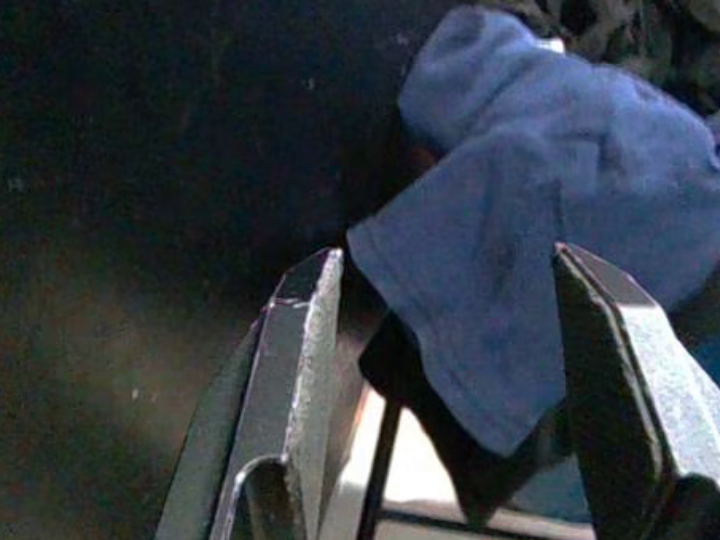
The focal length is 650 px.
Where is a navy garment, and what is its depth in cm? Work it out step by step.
Location: (561, 147)
Endpoints: (392, 309), (649, 85)
Size in pixels = sqrt((649 - 392)^2 + (309 - 85)^2) = 341 px
Real size ≈ 16.1 cm
Distance = focal length * real size / size in pixels = 650 * 16.1 / 341 = 30.7 cm
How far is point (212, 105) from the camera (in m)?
0.180
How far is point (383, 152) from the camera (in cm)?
38.1
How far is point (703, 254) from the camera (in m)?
0.251
